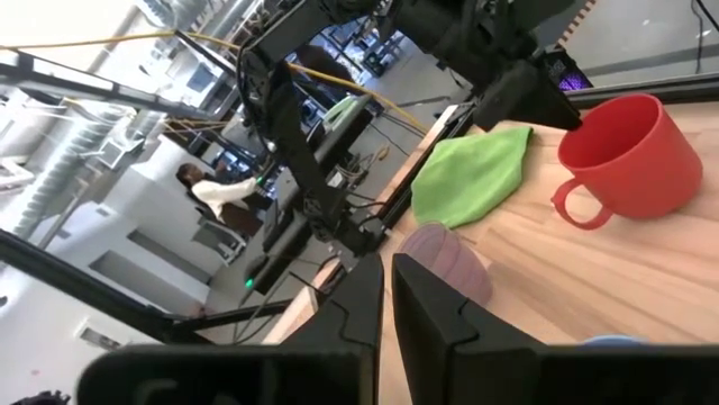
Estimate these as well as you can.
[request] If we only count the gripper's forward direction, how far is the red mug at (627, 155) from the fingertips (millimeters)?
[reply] 189
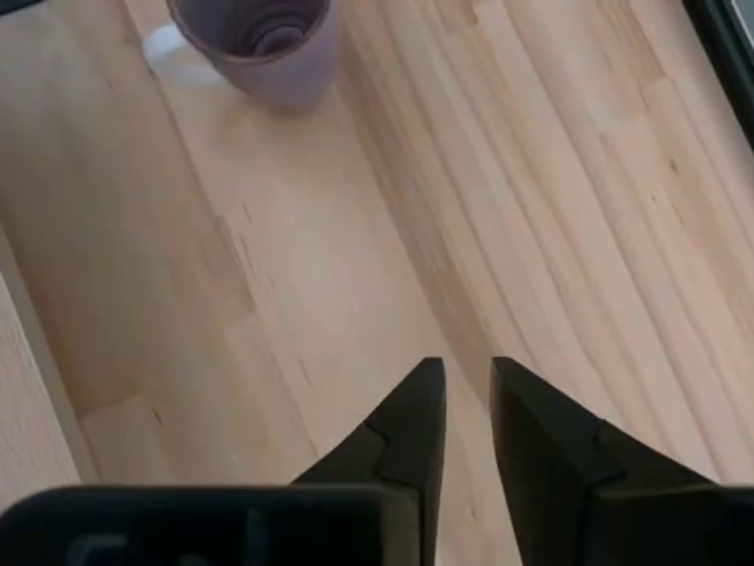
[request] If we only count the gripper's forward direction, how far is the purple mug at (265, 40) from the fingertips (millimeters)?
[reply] 289
